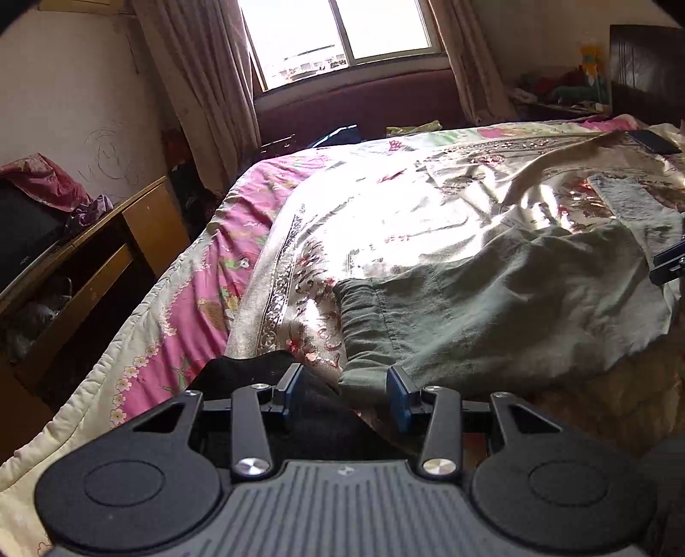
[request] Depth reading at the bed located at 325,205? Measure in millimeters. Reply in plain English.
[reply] Estimated at 657 mm.
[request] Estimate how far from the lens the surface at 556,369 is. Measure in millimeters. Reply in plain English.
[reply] 205 mm.
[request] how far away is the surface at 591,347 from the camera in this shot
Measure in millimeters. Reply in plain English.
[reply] Close to 221 mm.
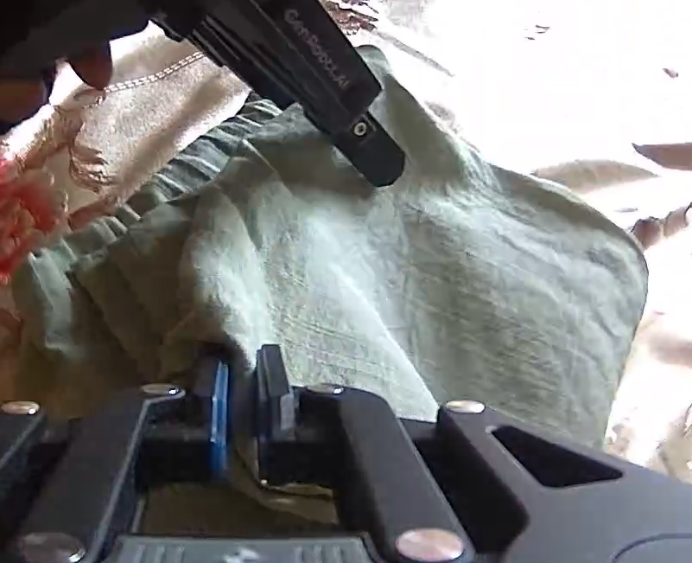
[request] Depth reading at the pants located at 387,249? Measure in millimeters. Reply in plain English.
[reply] Estimated at 252 mm.
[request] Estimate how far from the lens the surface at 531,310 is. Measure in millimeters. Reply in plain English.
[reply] 252 mm.
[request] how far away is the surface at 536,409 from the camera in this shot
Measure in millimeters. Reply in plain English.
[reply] Close to 205 mm.
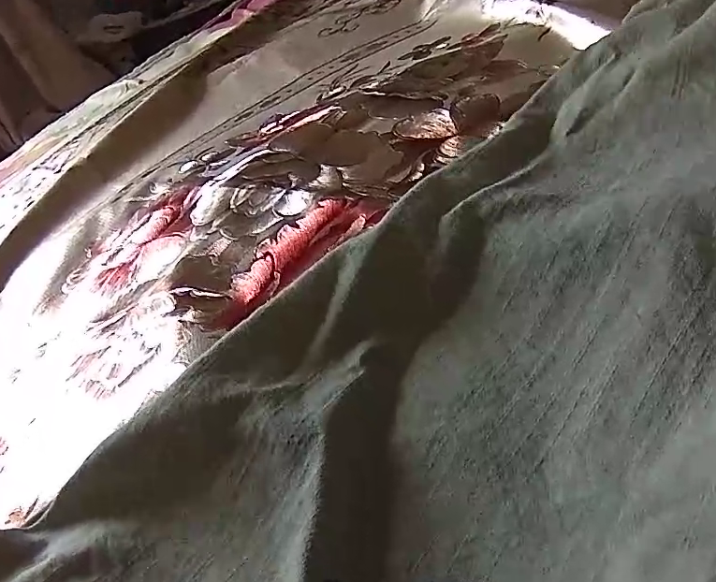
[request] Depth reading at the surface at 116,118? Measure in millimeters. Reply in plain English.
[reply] Estimated at 717 mm.
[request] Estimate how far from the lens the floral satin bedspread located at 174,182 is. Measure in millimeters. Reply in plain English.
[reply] 464 mm.
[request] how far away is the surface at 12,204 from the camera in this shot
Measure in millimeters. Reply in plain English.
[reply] Close to 674 mm.
